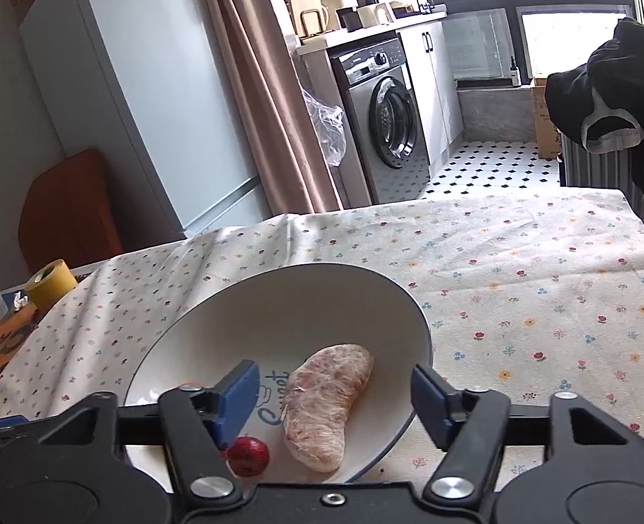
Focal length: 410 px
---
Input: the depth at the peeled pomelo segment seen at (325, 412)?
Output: 0.221 meters
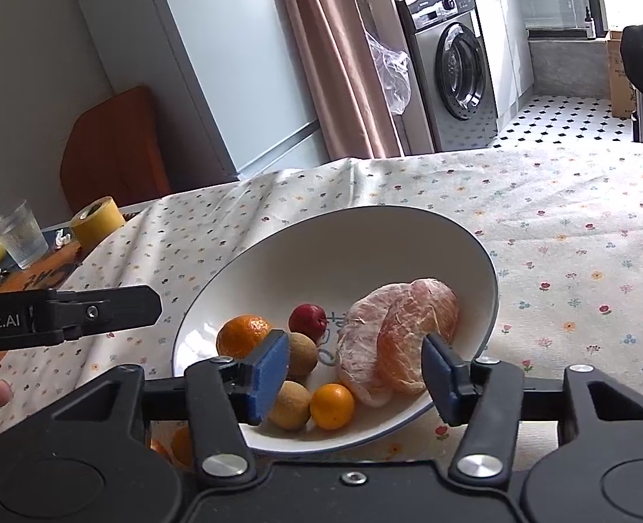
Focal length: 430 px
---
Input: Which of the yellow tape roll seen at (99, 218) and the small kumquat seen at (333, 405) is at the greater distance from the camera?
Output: the yellow tape roll
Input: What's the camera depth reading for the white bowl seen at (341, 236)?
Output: 0.333 meters
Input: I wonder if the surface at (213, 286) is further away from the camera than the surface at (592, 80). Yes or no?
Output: no
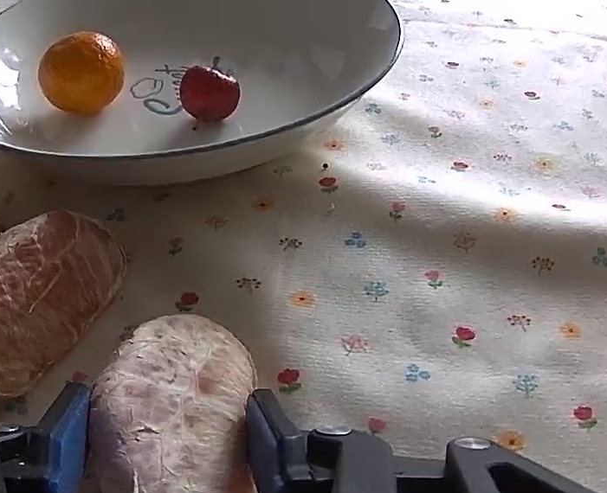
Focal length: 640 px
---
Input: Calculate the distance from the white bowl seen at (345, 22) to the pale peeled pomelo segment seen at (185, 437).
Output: 0.235 meters
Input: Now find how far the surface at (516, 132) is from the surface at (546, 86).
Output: 0.049 meters
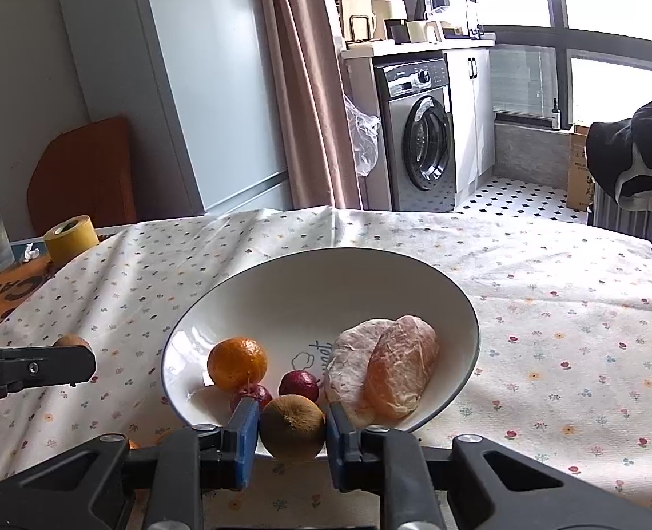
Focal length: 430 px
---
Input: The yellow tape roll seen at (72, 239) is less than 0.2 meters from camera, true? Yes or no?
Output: no
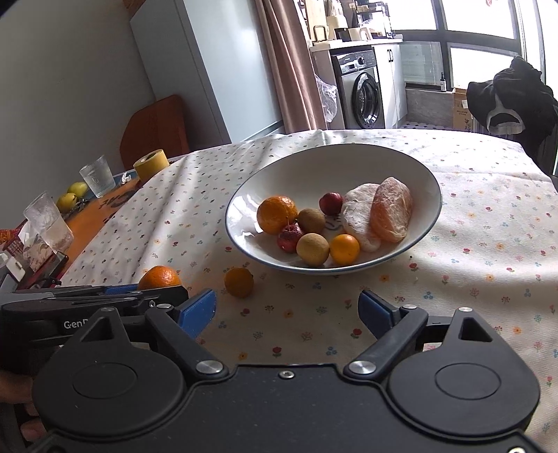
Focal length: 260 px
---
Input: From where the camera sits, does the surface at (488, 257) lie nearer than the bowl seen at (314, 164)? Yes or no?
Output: yes
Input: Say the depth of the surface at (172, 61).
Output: 0.881 meters
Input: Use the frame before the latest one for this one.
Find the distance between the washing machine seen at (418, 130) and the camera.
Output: 1.767 meters
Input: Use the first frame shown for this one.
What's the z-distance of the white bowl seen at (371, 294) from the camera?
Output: 0.283 meters
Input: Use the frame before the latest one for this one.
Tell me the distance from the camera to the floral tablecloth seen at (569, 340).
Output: 0.273 meters
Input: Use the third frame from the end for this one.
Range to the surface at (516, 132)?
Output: 0.273 meters
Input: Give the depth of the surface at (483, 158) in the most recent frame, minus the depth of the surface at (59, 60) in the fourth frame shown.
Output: -0.804 meters
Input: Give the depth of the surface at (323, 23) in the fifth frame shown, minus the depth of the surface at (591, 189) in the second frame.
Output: 0.974 meters
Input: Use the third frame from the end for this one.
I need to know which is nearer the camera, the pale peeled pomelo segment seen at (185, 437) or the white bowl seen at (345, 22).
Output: the pale peeled pomelo segment
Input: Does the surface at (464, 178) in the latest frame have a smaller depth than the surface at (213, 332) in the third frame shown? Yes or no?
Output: no
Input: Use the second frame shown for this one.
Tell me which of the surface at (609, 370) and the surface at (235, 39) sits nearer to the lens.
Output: the surface at (609, 370)
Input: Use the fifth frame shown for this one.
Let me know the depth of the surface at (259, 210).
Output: 0.245 meters
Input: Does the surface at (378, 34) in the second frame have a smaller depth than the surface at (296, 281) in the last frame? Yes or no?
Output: no
